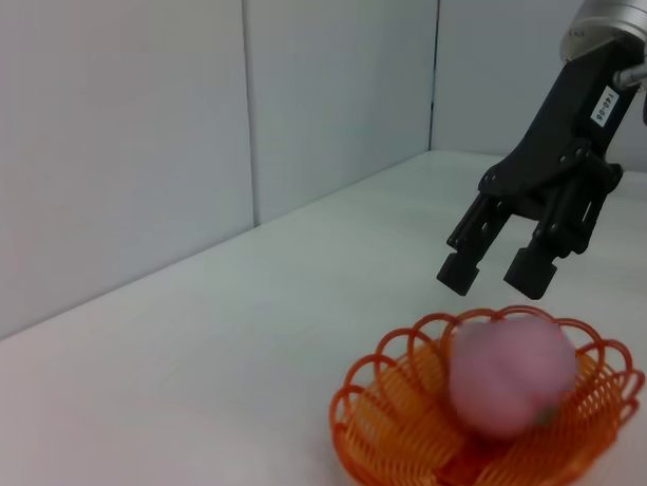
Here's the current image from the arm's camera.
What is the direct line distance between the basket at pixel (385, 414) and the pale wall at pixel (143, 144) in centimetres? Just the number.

28.9

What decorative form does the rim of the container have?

The rim is formed of a row of open, scalloped loops.

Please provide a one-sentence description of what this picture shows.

A black robotic gripper is positioned above an orange basket holding a pink, rounded object on a white surface, with pale panels in the background.

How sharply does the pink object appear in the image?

The pink object appears blurred and lacks sharp detail.

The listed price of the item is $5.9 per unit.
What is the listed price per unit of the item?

$5.9 per unit

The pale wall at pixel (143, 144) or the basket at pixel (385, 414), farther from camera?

pale wall

